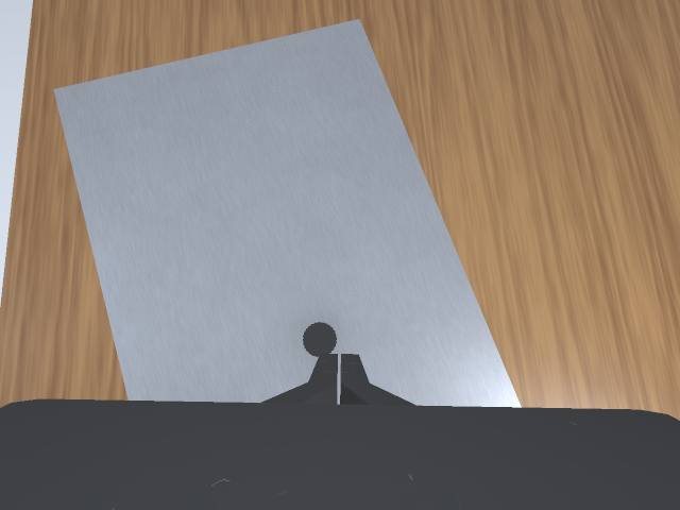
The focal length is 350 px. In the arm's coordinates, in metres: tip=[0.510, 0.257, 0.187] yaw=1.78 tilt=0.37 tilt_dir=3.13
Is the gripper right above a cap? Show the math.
Cap: at (319, 339)
Going straight down, the gripper lands at: (318, 342)
Gap right in the image ≈ 0.001 m
Gap up in the image ≈ 0.003 m
Image right, in the arm's axes = (cos(yaw), sin(yaw)) = (cos(1.78), sin(1.78)) = (-0.208, 0.978)
Image up, in the arm's axes = (-sin(yaw), cos(yaw)) = (-0.978, -0.208)
Move = gap right * image right + gap up * image up = 0.001 * (-0.208, 0.978) + 0.003 * (-0.978, -0.208) = (-0.003, 0.000) m
Target = tip + move = (0.510, 0.257) + (-0.003, 0.000) = (0.507, 0.257) m
Distance to move = sqrt((-0.003)^2 + 0.000^2) = 0.003 m
Lined up (within 0.02 m)? 0.003 < 0.02, so yes
